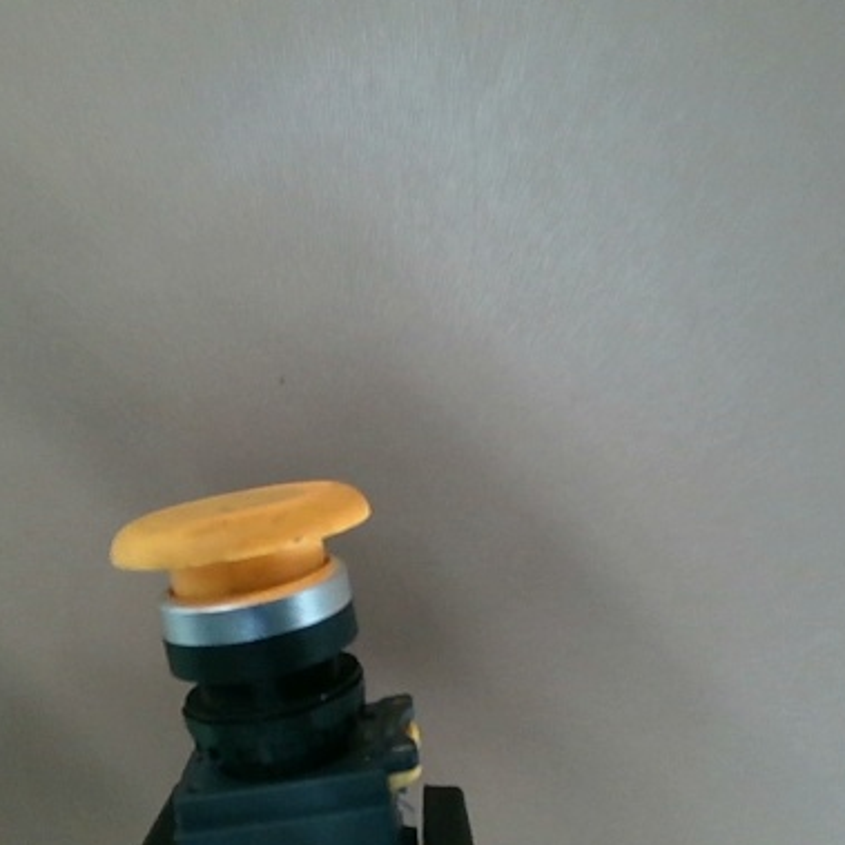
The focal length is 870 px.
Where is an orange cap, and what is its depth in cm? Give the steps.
Position in the image: (246, 527)
Edges: (122, 567), (357, 524)
Apparent span = sqrt((357 - 122)^2 + (567 - 524)^2) = 239 px
Physical span: about 3.6 cm
Depth = focal length * physical span / apparent span = 870 * 3.6 / 239 = 13.1 cm
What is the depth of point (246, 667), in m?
0.12
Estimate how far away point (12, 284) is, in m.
0.23
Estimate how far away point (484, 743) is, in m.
0.26
